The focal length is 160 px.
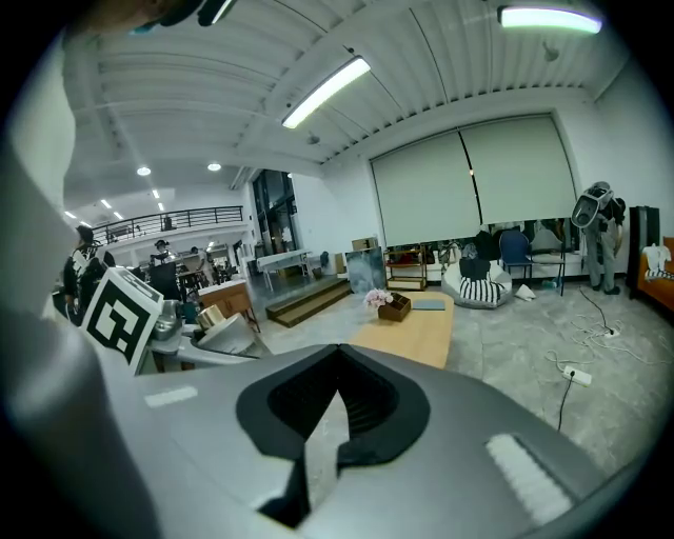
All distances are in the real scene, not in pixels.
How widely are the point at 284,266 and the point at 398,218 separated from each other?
8.599ft

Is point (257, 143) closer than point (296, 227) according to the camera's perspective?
Yes

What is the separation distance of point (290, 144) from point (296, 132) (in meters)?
0.333

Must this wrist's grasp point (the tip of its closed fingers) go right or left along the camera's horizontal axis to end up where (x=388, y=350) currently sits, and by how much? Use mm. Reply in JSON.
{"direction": "right", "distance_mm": 236}

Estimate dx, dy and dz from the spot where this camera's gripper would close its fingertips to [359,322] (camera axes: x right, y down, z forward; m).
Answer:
(0.247, 0.599, 1.737)

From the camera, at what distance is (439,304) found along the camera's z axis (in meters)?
0.957

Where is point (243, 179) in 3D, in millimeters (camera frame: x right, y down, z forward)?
(-4465, -4148, 6220)

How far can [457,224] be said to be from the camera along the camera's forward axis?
82.80 inches

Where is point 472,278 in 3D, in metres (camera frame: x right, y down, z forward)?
(1.700, 0.130, 1.698)

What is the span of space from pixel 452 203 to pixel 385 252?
4.507ft

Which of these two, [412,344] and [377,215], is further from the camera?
[377,215]

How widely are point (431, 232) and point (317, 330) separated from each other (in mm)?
2310

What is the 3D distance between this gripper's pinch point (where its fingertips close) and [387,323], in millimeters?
902

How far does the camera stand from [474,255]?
1.897m

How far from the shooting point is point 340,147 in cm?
263.3

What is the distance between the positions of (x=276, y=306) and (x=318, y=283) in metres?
1.061

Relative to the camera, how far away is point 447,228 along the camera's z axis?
2227mm

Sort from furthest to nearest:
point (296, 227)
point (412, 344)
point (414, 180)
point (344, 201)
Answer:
1. point (296, 227)
2. point (344, 201)
3. point (414, 180)
4. point (412, 344)

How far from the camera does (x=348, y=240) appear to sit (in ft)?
11.039

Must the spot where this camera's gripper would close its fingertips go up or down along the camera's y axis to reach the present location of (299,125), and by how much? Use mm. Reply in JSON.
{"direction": "up", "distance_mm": 2127}

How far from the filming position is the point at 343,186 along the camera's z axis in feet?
10.145

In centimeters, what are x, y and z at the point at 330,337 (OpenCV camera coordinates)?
(-10.2, 75.0, 164.6)

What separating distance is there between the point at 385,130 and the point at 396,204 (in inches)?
51.81

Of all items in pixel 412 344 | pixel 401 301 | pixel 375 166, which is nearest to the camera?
pixel 412 344

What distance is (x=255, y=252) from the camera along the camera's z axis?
630.9 cm

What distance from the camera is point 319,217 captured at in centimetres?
374.5

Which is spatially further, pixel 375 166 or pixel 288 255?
pixel 288 255
